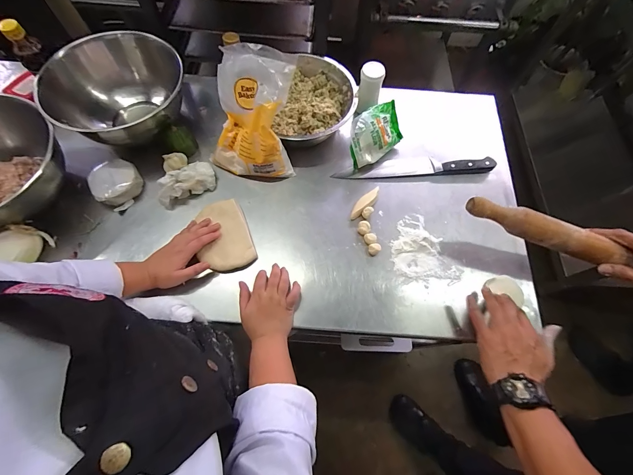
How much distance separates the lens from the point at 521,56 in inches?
67.29

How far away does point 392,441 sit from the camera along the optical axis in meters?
1.11

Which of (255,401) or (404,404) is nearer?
(255,401)

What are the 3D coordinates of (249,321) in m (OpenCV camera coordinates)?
(-0.112, 0.140, 0.504)

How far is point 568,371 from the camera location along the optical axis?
133.2 cm

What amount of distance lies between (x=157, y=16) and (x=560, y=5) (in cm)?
218.4

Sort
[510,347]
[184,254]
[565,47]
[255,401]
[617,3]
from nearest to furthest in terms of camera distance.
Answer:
[255,401] → [510,347] → [184,254] → [617,3] → [565,47]

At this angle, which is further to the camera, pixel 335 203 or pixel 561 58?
pixel 561 58

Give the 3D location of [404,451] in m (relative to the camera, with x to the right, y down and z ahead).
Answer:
(0.321, 0.782, 1.101)

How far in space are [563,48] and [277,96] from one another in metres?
2.01

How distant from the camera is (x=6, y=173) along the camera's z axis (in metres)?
0.58

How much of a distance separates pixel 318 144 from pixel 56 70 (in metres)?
0.53

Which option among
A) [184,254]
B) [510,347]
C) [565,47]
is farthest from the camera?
[565,47]

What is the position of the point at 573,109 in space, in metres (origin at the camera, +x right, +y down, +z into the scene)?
(1.523, -0.758, 1.782)

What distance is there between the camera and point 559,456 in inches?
13.82

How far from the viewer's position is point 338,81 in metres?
0.69

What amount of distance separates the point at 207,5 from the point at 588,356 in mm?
1870

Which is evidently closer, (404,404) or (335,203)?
(335,203)

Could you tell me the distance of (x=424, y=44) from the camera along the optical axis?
184.8 centimetres

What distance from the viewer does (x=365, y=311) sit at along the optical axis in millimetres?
551

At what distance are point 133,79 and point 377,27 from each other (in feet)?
5.28

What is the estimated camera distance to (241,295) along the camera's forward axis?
515mm

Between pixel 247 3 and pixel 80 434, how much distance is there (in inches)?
28.73
